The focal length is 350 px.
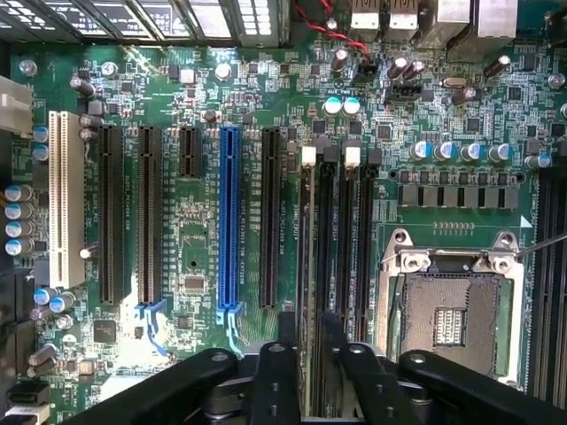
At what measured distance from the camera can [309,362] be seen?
0.181 meters

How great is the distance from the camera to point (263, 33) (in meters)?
0.163

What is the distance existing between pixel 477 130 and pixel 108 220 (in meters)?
0.194

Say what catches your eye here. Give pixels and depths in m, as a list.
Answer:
- open processor socket (447,311): 0.182 m
- white latch (307,158): 0.163 m
- ram (311,266): 0.181 m

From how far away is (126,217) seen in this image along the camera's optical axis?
0.182m

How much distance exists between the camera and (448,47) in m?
0.173

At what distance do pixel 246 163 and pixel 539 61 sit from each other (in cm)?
16.0

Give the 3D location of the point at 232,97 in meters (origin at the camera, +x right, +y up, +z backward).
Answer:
(-0.026, 0.061, -0.179)

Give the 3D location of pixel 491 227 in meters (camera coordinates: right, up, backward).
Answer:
(0.109, -0.006, -0.181)

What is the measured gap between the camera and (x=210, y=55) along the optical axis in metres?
0.178

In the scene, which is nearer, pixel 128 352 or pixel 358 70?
pixel 358 70

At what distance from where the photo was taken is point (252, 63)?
0.178 metres

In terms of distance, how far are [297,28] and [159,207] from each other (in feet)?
0.379

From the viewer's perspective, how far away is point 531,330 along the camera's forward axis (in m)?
0.184

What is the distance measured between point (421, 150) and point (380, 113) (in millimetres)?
28

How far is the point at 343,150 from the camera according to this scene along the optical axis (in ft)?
0.577
